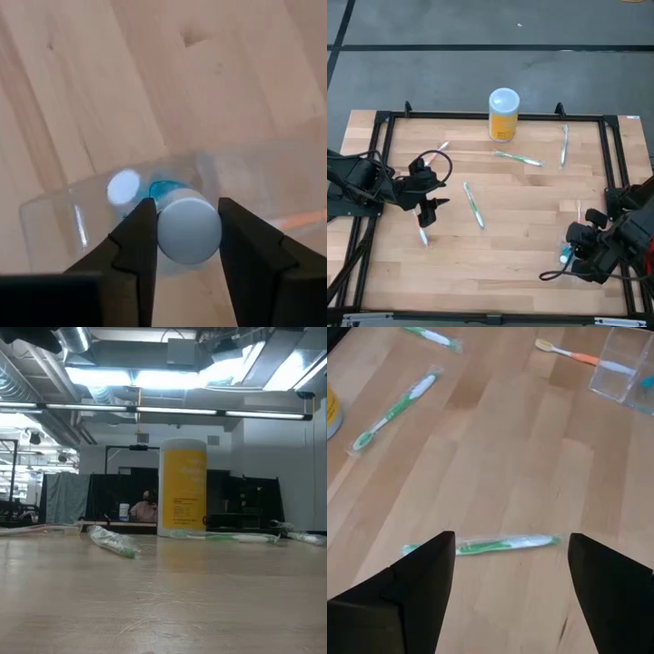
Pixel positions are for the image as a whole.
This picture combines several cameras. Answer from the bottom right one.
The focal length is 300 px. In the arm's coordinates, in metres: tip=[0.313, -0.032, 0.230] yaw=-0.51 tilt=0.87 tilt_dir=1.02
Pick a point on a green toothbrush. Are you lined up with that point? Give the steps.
Green toothbrush: pixel (490, 543)
Spot straight below the gripper: (484, 622)
Offset right in the picture ≈ 0.006 m
Offset up in the picture ≈ 0.086 m
Picture right, in the arm's axes = (cos(yaw), sin(yaw)) = (cos(-0.51), sin(-0.51)) = (0.873, -0.488)
Picture up, in the arm's axes = (-sin(yaw), cos(yaw)) = (0.488, 0.873)
Move = offset right × picture right + offset up × picture up = 0.006 × (0.873, -0.488) + 0.086 × (0.488, 0.873) = (0.047, 0.072) m
Target = tip + move = (0.313, -0.032) + (0.047, 0.072) = (0.360, 0.040) m
Distance to move = √(0.047² + 0.072²) = 0.086 m
Lined up (within 0.02 m)? 0.086 ≥ 0.02, so no
